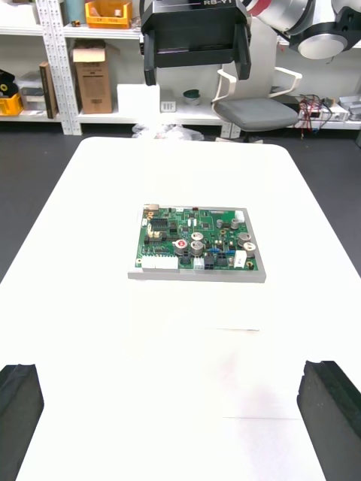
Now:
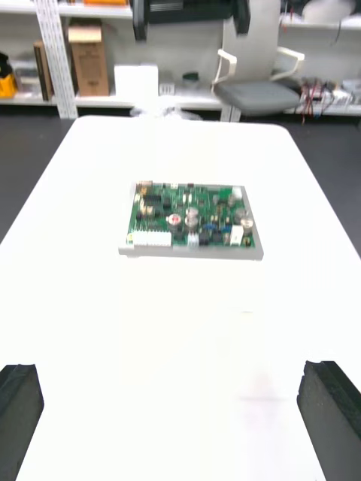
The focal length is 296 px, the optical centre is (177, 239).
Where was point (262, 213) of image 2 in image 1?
[264, 233]
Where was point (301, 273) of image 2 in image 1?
[302, 292]
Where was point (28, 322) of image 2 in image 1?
[39, 342]
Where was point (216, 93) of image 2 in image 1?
[217, 110]
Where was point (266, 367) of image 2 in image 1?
[270, 386]
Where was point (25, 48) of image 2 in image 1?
[31, 68]
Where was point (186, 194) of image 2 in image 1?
[191, 218]
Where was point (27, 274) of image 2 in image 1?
[37, 295]
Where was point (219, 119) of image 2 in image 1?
[219, 134]
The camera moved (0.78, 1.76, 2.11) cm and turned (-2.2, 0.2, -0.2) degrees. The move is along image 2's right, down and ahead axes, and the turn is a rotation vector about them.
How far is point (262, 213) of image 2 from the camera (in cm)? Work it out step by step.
In image 1: (264, 233)
Lens distortion: small
Without the rotation = (264, 233) rotated by (2.2, -0.2, 0.2) degrees = (263, 222)
Disparity in y = 222 - 213 = 9 px, too small to triangulate
Depth ≈ 68.8 cm
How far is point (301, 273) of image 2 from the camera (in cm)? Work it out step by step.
In image 1: (302, 292)
Lens distortion: small
Without the rotation = (302, 292) rotated by (2.2, -0.2, 0.2) degrees = (300, 281)
Disparity in y = 281 - 273 = 8 px, too small to triangulate
Depth ≈ 56.2 cm
